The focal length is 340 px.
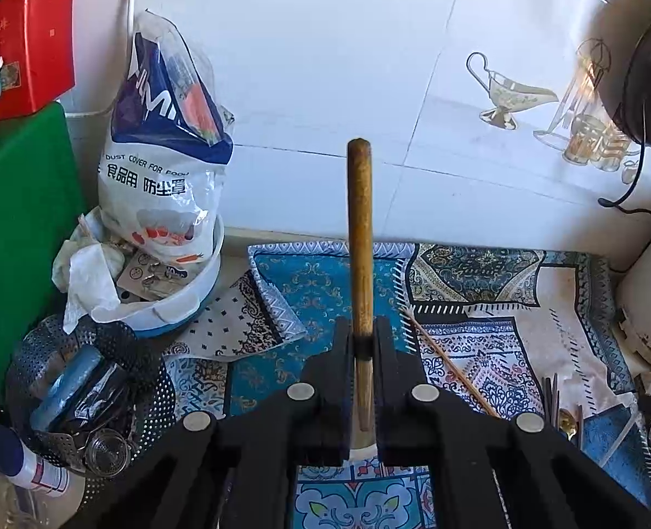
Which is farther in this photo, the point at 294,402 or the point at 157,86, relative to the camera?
the point at 157,86

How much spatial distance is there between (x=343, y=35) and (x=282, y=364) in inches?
14.14

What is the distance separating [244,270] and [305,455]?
39.9cm

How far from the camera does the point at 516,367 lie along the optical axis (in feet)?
1.321

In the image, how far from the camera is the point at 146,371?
291 millimetres

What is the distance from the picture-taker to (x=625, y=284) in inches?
18.46

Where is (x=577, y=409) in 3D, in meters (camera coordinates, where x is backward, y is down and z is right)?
(-0.352, 0.221, 0.352)

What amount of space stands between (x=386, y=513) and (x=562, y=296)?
1.560 ft

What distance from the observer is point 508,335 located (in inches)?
17.31

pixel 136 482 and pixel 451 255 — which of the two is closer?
pixel 136 482

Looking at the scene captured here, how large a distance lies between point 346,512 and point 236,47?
0.475m

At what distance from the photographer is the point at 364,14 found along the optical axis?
10.10 inches

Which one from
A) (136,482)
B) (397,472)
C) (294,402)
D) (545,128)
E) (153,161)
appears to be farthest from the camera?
(545,128)

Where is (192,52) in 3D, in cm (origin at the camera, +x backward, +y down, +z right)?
(-21.7, -16.6, -11.3)

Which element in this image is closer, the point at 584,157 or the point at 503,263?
the point at 584,157

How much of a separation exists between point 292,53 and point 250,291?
0.948 feet

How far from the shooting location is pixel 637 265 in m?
0.450

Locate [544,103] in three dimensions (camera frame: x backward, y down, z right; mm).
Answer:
(-305, -191, 257)

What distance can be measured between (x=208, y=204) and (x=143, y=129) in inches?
3.90

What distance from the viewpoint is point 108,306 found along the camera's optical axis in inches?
10.61

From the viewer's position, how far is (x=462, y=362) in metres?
0.405

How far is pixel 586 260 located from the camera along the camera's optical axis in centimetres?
48.9

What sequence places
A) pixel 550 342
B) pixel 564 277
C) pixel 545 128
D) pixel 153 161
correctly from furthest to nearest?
pixel 564 277 > pixel 550 342 > pixel 545 128 > pixel 153 161
